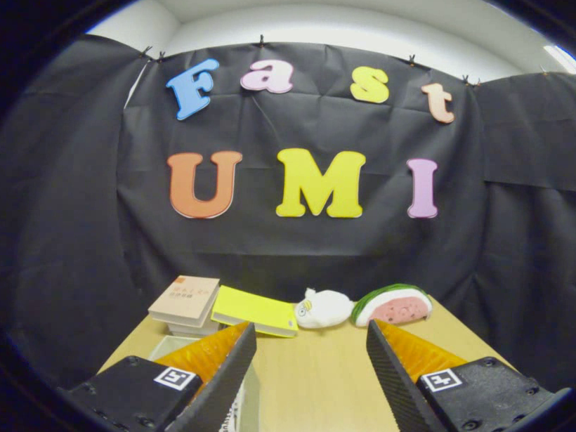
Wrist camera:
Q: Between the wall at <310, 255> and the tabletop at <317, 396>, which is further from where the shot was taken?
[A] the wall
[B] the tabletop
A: [A]
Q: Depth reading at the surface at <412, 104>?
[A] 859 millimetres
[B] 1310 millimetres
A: [A]
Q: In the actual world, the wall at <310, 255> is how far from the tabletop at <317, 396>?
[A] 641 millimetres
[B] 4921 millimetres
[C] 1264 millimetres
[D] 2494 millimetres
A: [A]
